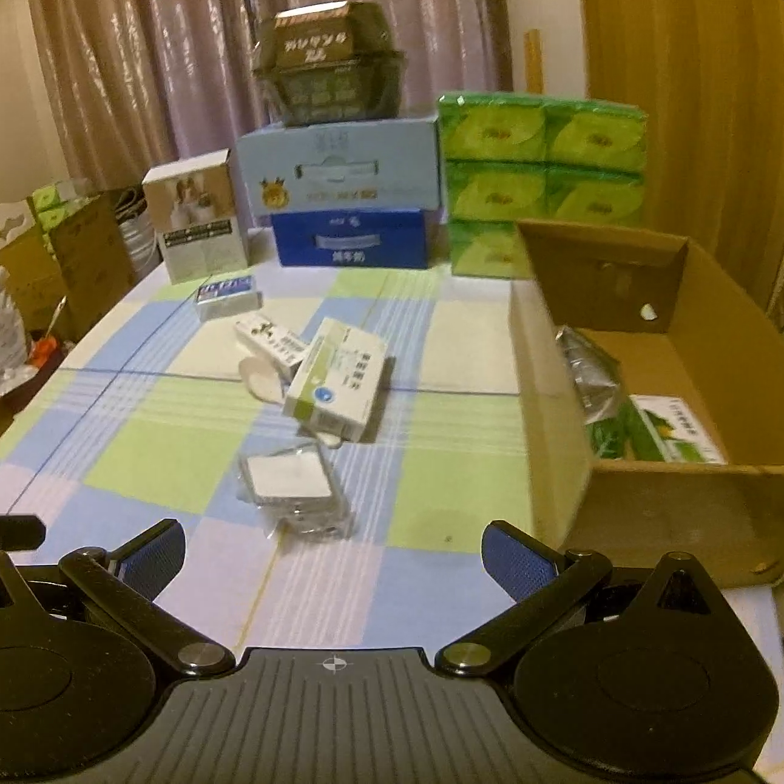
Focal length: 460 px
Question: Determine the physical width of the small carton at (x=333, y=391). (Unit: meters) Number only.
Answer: 0.071

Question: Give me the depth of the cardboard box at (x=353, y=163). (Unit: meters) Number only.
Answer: 0.542

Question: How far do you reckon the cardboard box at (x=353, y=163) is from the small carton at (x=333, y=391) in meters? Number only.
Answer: 0.349

